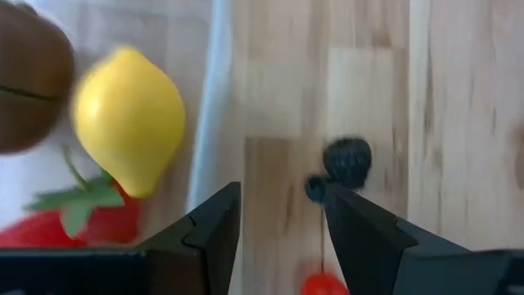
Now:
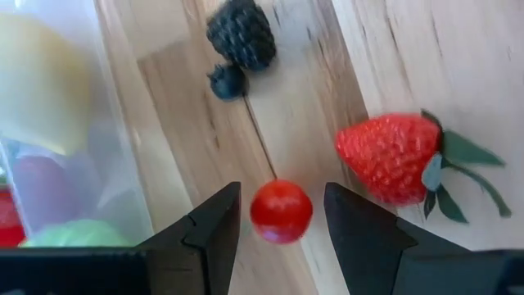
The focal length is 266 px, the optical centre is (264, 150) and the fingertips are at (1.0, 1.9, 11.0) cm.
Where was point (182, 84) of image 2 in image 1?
[276, 171]
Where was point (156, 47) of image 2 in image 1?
[267, 134]
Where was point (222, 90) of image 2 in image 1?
[314, 193]
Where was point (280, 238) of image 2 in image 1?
out of view
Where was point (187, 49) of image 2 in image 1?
[291, 146]
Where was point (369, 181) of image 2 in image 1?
out of view
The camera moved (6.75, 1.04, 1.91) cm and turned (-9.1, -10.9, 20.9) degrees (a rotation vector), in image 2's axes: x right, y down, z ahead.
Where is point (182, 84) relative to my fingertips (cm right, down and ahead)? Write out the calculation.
In image 1: (276, 171)
Lens distortion: small
With the camera's turn undone = (276, 171) rotated by (9.1, 10.9, -20.9) degrees = (326, 114)
Disparity in x = 326 - 182 = 144 px
Pixels from centre = 326 - 264 = 62 px
Depth = (focal length * move right - pixels from centre * move ahead) / disparity = (266 * 6.75 - 62 * 1.91) / 144 = (1795.5 - 118.42) / 144 = 1677.08 / 144 = 11.6 cm
Right of the camera = (x - centre x) * depth / focal length = (182 - 264) * 11.6 / 266 = -3.6 cm
Down from the camera = (y - centre y) * depth / focal length = (84 - 150) * 11.6 / 266 = -2.9 cm
Offset = (right, down, depth) - fingertips = (-3.6, -2.9, 11.6) - (1.0, 1.9, 11.0) = (-4.6, -4.8, 0.6) cm
Between the fingers? no
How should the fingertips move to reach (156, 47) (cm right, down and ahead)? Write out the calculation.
In image 1: (267, 134)
Lens distortion: small
With the camera's turn undone = (267, 134) rotated by (9.1, 10.9, -20.9) degrees = (304, 82)
Disparity in x = 304 - 156 = 148 px
Pixels from centre = 304 - 264 = 40 px
Depth = (focal length * move right - pixels from centre * move ahead) / disparity = (266 * 6.75 - 40 * 1.91) / 148 = (1795.5 - 76.4) / 148 = 1719.1 / 148 = 11.6 cm
Right of the camera = (x - centre x) * depth / focal length = (156 - 264) * 11.6 / 266 = -4.7 cm
Down from the camera = (y - centre y) * depth / focal length = (47 - 150) * 11.6 / 266 = -4.5 cm
Offset = (right, down, depth) - fingertips = (-4.7, -4.5, 11.6) - (1.0, 1.9, 11.0) = (-5.7, -6.4, 0.6) cm
Between the fingers? no
